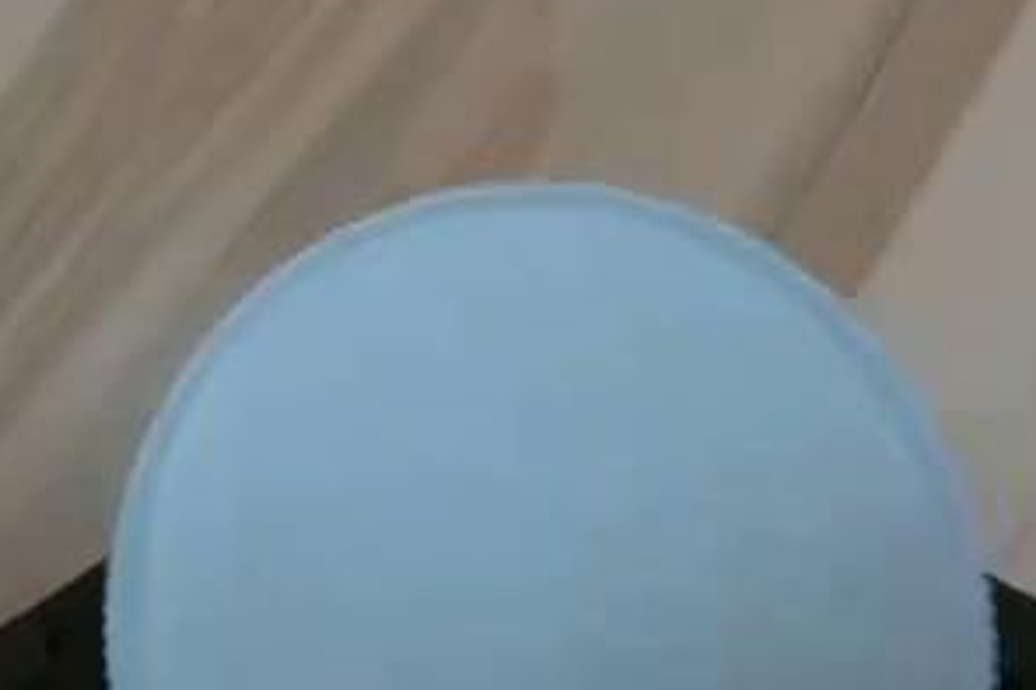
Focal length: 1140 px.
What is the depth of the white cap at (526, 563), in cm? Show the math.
Real size ≈ 4.8 cm
Edge pixels: (113, 563), (981, 563)
Size in the image = 981 - 113 = 868 px
Depth = focal length * real size / size in the image = 1140 * 4.8 / 868 = 6.3 cm
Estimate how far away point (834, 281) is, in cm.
13.2
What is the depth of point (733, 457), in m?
0.063
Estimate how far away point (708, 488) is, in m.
0.062
